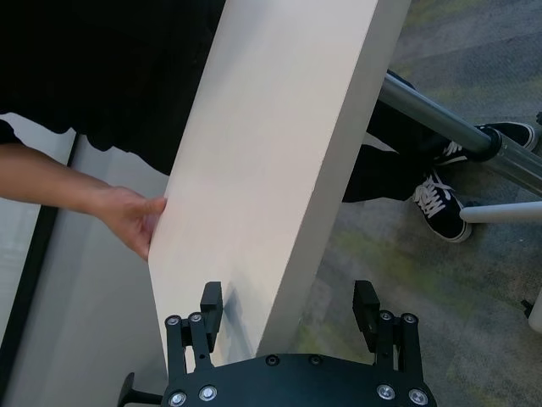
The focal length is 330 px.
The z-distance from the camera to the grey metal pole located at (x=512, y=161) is 45.8 centimeters.
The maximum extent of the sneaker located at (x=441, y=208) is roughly 18.1 centimeters.
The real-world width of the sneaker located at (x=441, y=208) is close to 9.8 centimeters.
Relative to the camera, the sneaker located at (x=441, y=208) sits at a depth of 89.4 centimeters.
